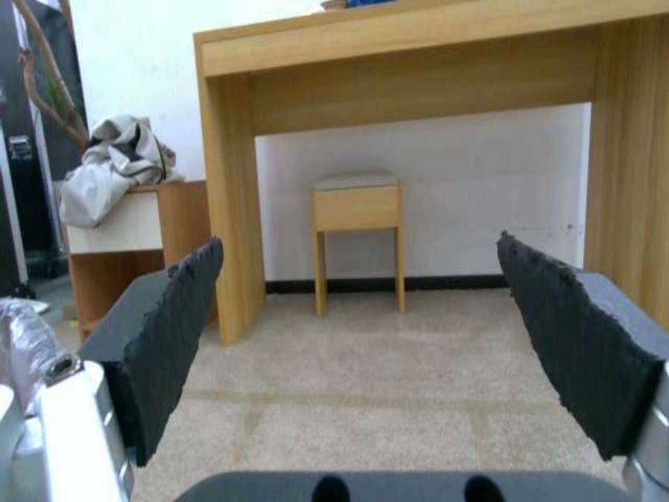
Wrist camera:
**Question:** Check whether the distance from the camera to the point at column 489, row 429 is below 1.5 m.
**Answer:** Yep

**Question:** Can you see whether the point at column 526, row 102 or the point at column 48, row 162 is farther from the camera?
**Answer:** The point at column 48, row 162 is further away.

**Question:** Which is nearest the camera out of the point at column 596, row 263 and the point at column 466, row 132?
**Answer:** The point at column 596, row 263 is closer to the camera.

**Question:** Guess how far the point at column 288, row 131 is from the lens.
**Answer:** Around 1.44 m.

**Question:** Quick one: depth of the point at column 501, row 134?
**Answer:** The point at column 501, row 134 sits about 1.41 m away.

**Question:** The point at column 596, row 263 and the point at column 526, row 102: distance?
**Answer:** About 0.51 m, straight-line.

